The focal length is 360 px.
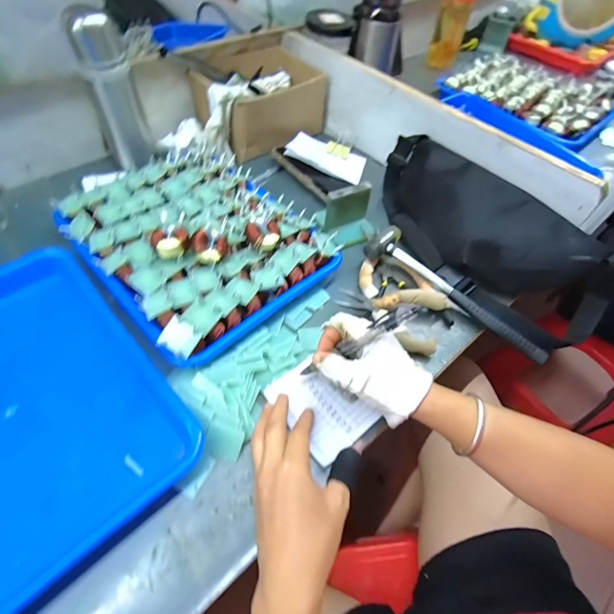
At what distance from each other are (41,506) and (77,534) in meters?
0.048

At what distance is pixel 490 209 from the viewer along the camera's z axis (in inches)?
18.20

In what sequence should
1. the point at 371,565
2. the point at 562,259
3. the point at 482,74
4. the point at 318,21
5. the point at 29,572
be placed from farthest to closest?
1. the point at 482,74
2. the point at 318,21
3. the point at 371,565
4. the point at 562,259
5. the point at 29,572

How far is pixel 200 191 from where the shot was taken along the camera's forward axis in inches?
19.48

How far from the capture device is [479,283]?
46.5cm

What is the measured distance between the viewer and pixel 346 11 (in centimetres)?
67.4

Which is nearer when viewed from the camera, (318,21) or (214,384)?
(214,384)

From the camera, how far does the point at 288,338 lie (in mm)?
402

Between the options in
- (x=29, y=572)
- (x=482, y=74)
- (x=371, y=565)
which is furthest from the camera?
(x=482, y=74)

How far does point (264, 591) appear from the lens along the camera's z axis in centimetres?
24.8

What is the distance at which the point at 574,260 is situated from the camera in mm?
433

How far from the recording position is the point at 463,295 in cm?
43.9

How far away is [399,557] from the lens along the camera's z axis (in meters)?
0.521

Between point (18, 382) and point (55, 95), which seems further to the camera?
point (55, 95)

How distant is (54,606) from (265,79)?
0.732 m

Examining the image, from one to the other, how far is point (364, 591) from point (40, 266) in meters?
0.586

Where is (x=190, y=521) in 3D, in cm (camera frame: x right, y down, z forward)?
(-9.9, 18.1, 30.3)

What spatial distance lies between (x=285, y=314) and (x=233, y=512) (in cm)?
21.0

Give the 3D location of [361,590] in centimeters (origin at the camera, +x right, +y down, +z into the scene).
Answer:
(7.4, 38.1, 48.2)

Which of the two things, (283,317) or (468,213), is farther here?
(468,213)

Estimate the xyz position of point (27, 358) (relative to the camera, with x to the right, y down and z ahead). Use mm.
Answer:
(-299, 56, 383)

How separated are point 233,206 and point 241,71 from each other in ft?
1.118

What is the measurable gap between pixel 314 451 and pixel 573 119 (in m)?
0.815
